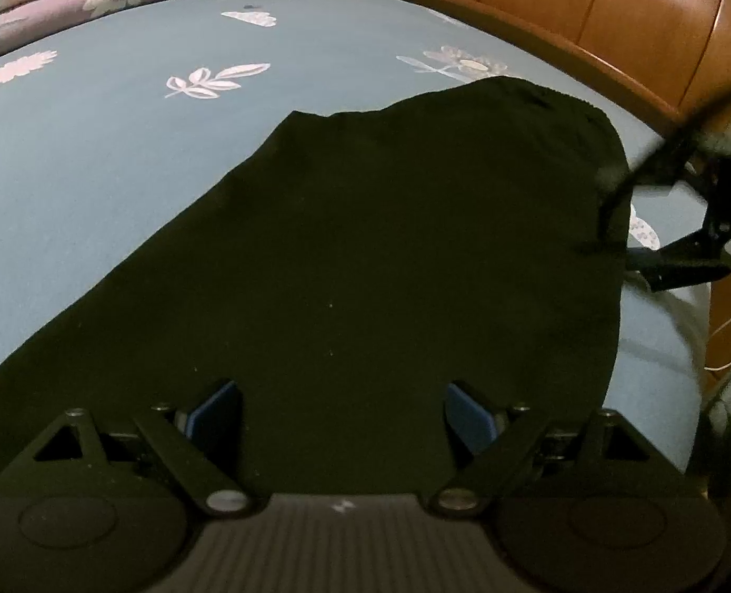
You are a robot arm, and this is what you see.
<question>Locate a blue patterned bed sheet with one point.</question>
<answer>column 83, row 148</answer>
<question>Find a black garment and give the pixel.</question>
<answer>column 373, row 253</answer>
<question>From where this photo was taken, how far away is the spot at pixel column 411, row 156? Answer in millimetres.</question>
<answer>268</answer>
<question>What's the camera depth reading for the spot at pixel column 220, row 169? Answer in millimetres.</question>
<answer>240</answer>
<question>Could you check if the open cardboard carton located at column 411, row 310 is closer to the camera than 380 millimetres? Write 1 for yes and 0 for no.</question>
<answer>not in this picture</answer>
